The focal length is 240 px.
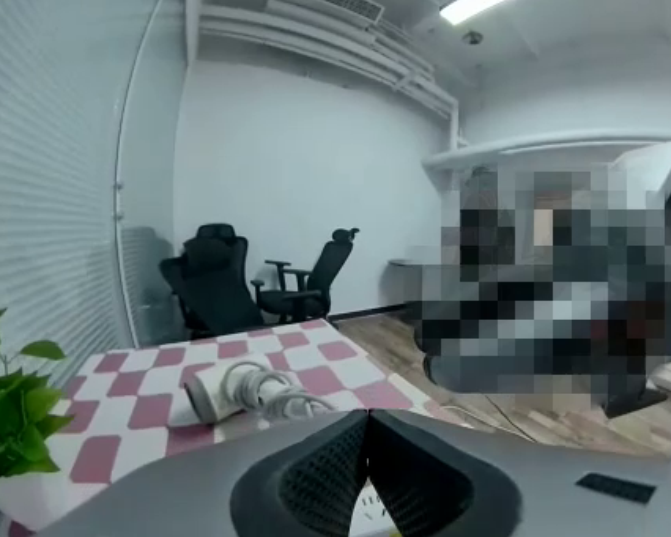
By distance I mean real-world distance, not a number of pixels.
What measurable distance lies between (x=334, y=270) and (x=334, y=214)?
761 mm

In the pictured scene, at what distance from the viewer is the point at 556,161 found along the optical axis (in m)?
1.70

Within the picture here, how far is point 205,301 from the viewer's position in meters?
1.11

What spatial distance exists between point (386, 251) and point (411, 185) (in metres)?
0.93

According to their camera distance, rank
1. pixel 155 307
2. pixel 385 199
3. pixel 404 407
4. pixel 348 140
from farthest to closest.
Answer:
pixel 385 199, pixel 348 140, pixel 155 307, pixel 404 407

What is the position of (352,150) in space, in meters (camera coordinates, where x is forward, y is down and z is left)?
(2.433, -1.279, -0.158)

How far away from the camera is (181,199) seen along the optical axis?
180.6 centimetres

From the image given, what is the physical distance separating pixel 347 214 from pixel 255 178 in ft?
3.27

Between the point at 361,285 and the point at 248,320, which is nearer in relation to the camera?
the point at 248,320

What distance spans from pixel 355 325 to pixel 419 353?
0.86 meters

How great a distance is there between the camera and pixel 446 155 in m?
2.52

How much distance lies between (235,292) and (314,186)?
4.621 feet

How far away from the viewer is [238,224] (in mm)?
2076

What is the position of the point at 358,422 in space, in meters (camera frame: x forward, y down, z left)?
(0.087, 0.065, -0.009)

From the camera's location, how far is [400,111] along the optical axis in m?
2.61

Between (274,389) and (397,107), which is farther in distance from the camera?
(397,107)

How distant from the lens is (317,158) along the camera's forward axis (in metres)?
2.29

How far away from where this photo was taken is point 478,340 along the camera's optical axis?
0.306 ft

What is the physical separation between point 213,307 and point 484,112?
3.42m

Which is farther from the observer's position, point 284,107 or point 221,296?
point 284,107

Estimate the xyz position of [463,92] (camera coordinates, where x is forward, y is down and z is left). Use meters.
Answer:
(2.499, -2.394, -1.614)

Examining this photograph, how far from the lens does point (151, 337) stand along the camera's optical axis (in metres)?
0.96

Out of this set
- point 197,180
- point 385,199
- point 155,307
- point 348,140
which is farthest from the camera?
point 385,199
